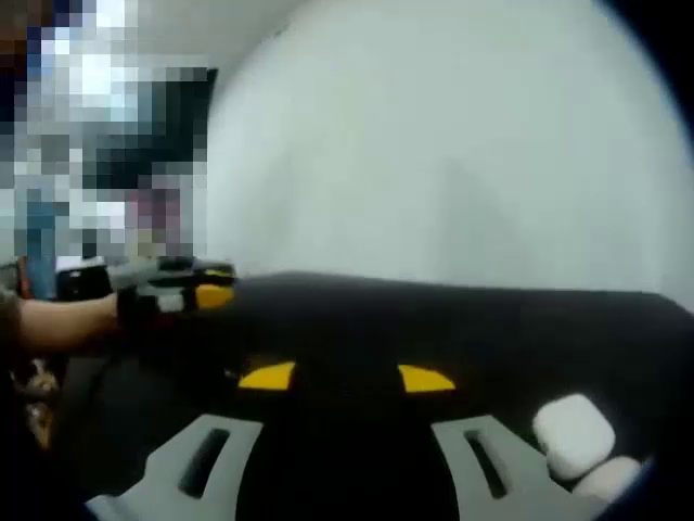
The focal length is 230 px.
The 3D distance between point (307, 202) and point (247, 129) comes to 30 in.
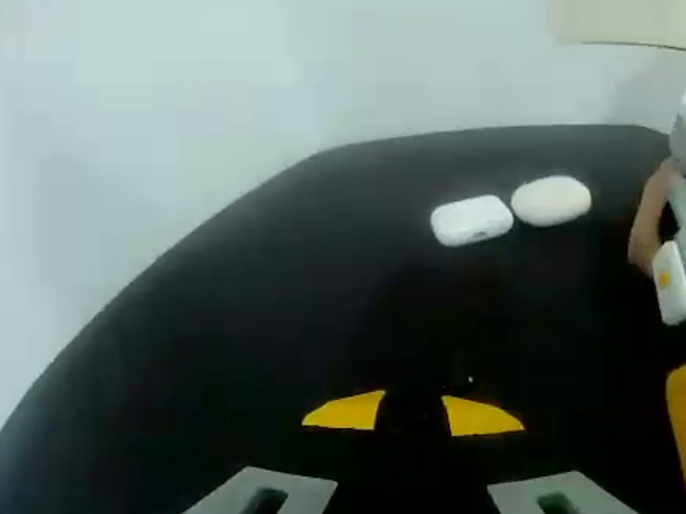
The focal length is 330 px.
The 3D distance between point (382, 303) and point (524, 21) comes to 20 in.
